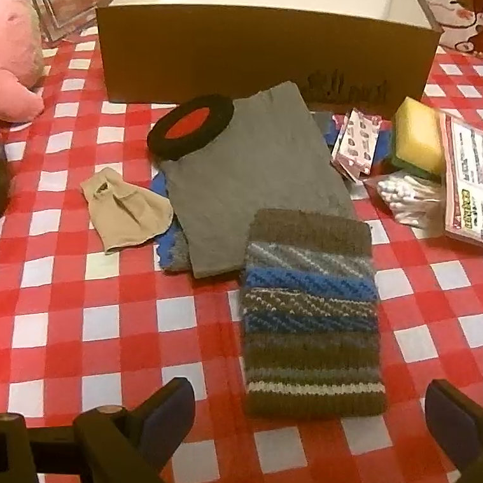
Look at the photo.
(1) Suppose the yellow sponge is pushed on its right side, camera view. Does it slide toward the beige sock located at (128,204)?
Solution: yes
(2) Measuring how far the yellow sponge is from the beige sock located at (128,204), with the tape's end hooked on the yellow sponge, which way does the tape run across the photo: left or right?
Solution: left
